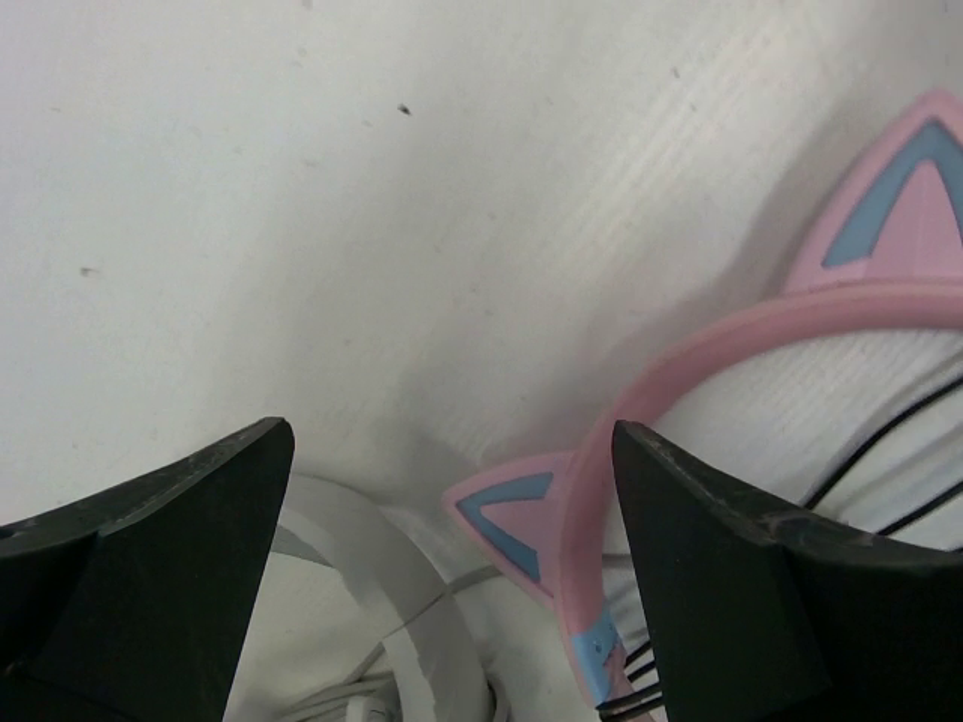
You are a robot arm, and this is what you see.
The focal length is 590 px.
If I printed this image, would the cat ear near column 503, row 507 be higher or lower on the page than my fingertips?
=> lower
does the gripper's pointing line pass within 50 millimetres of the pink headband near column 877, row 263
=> nope
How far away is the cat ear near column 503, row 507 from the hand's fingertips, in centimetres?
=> 5.4 centimetres
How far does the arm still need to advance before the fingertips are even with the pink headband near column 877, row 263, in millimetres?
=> 27 millimetres
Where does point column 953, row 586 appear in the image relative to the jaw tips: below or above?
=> below
